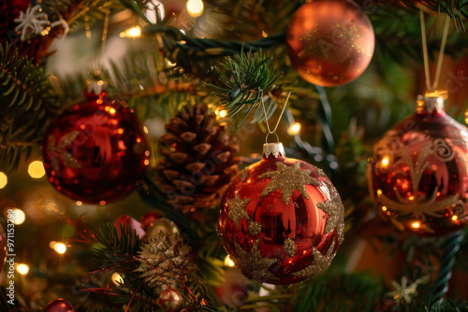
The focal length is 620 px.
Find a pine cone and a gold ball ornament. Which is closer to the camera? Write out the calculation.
Pine cone: at (196, 159), depth ≈ 46.6 cm
Gold ball ornament: at (163, 228), depth ≈ 42.2 cm
Comparison: 42.2 < 46.6
Closer: gold ball ornament
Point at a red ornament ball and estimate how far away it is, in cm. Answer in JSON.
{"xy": [282, 219], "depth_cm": 36.9}
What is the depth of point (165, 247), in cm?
39.3
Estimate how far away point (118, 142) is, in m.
0.438
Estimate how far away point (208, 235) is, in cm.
47.3
